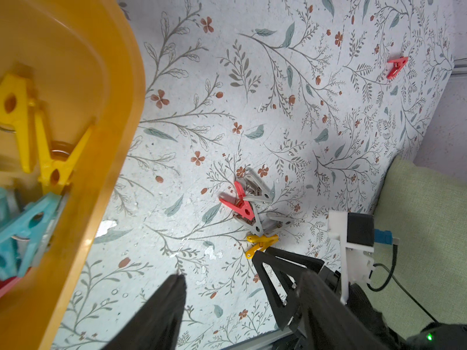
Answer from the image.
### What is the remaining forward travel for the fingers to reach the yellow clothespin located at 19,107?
About 6.1 centimeters

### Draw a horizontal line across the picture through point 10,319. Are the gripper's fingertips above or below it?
Above

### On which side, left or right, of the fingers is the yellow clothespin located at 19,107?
Left

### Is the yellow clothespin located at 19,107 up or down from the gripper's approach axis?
Up

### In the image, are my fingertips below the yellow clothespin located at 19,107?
Yes

